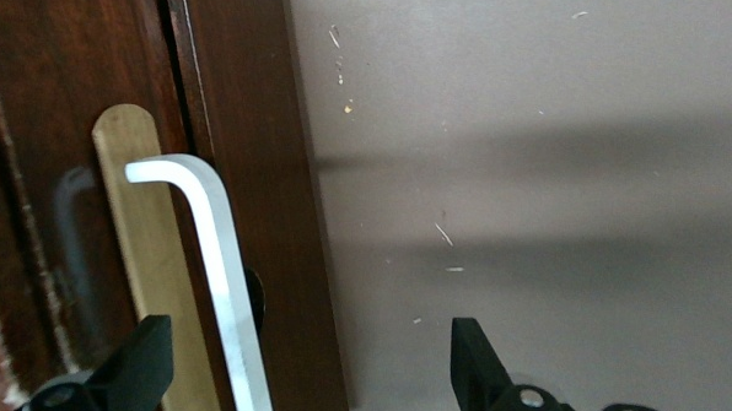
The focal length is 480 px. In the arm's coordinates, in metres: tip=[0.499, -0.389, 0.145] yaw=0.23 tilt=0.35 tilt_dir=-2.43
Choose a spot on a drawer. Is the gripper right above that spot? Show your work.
Drawer: at (247, 205)
Going straight down, the gripper lands at: (400, 187)
Gap right in the picture ≈ -0.058 m
Gap up in the picture ≈ 0.017 m, after correcting for the viewing angle (in raw pixels, the point is below the landing spot)
Picture right, in the arm's axes = (cos(yaw), sin(yaw)) = (cos(0.23), sin(0.23)) = (0.974, 0.228)
Picture up, in the arm's axes = (-sin(yaw), cos(yaw)) = (-0.228, 0.974)
Move = gap right × picture right + gap up × picture up = -0.058 × (0.974, 0.228) + 0.017 × (-0.228, 0.974) = (-0.060, 0.003) m
Goal = tip + move = (0.499, -0.389) + (-0.060, 0.003) = (0.439, -0.386) m
Length of the move = √((-0.060)² + 0.003²) = 0.060 m
Lined up (within 0.02 m)? 0.060 ≥ 0.02, so no
